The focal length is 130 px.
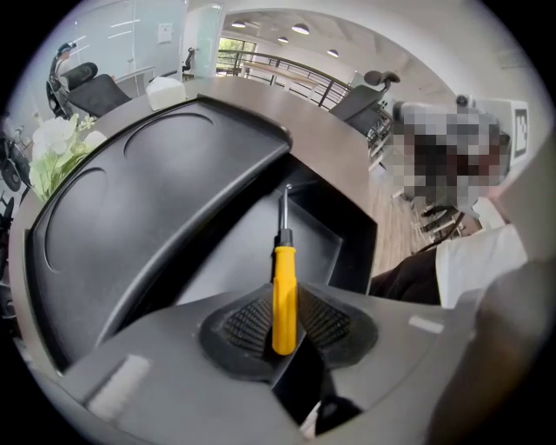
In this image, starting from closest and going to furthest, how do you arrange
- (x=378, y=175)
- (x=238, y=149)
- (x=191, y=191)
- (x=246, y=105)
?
(x=191, y=191) < (x=238, y=149) < (x=246, y=105) < (x=378, y=175)

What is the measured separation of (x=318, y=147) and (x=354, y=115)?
0.70m

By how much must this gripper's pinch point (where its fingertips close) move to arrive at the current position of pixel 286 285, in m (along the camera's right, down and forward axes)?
(-0.003, 0.003, -0.002)

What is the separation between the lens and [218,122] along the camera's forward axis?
104 millimetres

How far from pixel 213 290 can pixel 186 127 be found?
150mm

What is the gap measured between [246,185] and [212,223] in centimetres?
5.9

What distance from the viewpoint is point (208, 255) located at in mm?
108

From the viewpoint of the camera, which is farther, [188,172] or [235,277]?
[235,277]

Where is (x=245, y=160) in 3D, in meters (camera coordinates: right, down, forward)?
(-0.026, -0.046, 0.091)

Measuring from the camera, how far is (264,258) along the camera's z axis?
123 millimetres

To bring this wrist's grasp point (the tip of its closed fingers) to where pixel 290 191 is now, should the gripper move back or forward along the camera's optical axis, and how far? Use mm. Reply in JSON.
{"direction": "forward", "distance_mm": 48}

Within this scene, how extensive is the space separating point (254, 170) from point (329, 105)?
3377 millimetres

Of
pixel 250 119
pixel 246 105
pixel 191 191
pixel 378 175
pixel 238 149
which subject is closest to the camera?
pixel 191 191

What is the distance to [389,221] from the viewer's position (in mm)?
1455

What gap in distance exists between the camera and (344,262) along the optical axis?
0.13m

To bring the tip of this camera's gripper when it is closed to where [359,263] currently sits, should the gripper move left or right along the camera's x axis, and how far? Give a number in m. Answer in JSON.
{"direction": "right", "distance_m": 0.068}

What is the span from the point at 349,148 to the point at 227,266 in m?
0.44

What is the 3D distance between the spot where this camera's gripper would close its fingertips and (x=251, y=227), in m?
0.06

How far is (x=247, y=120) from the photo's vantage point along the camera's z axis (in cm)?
11.7

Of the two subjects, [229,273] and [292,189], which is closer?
[229,273]

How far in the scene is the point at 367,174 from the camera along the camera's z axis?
11.69 inches

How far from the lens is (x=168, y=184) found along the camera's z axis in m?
0.06

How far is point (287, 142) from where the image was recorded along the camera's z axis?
0.377ft

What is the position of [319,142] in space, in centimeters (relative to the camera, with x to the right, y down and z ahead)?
(9.8, -19.9, 29.3)

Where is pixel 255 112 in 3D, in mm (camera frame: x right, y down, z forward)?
(-25, -112, 111)

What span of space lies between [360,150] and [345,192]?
0.889 feet

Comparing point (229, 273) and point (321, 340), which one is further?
point (229, 273)
